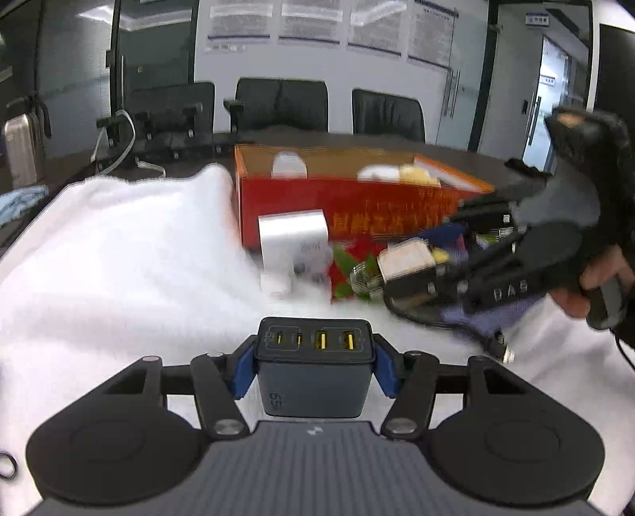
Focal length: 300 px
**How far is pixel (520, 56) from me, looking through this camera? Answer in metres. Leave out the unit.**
2.33

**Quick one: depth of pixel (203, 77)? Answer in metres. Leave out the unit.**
2.20

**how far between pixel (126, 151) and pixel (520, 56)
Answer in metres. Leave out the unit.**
4.24

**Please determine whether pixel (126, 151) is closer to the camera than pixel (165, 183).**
No.

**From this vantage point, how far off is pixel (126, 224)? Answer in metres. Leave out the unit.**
0.31

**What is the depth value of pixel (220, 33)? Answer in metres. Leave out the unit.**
1.98

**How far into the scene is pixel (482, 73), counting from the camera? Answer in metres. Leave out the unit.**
2.50

